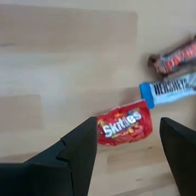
Measured along the approach axis, the fingertips are short of the brown bar at 182,54 by 12 cm.
The Euclidean distance from the gripper fingertips to the blue bar at 172,87 is 14 cm.
To point right at the brown bar at 182,54, the image-frame shift for the gripper is up.
For alignment with the brown bar at 182,54, the direction of travel is right.
